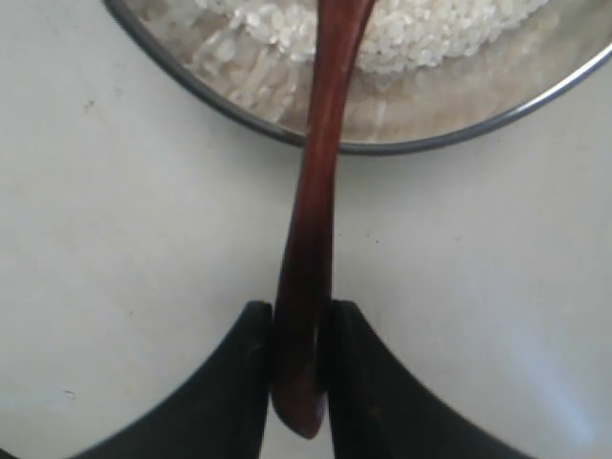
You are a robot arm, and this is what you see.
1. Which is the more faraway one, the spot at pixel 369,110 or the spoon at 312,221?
The spot at pixel 369,110.
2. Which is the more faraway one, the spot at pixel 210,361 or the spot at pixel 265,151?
The spot at pixel 265,151.
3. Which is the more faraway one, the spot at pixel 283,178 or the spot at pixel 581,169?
The spot at pixel 581,169.
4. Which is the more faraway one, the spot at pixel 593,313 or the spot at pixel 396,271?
The spot at pixel 593,313.
